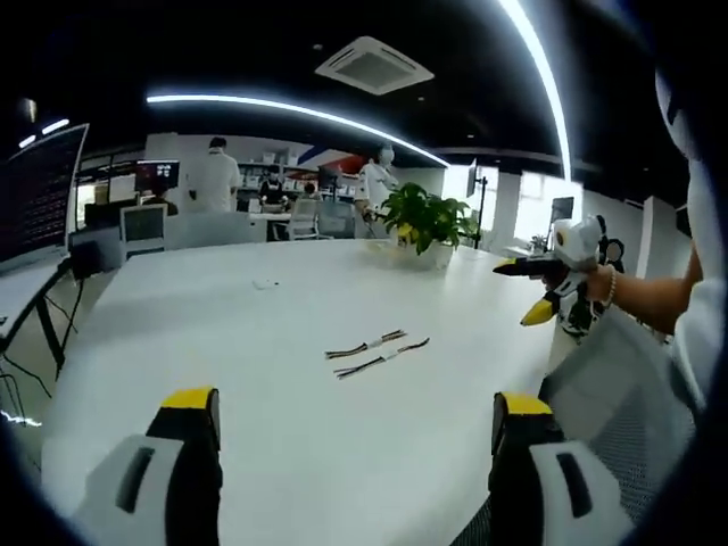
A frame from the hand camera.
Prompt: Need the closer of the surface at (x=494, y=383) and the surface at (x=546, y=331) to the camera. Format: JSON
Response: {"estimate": "surface at (x=494, y=383)"}

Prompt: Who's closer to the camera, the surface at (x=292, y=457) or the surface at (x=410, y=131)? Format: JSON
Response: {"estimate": "surface at (x=292, y=457)"}

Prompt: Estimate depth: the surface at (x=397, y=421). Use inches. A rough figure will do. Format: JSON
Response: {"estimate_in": 9}

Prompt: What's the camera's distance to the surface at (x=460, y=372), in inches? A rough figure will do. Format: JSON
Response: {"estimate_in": 13}

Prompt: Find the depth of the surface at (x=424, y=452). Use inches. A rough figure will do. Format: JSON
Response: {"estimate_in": 7}

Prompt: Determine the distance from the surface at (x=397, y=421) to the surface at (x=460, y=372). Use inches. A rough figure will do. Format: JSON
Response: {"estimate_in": 6}

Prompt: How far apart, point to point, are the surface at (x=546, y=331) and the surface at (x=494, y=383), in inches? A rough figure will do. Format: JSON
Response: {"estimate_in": 12}

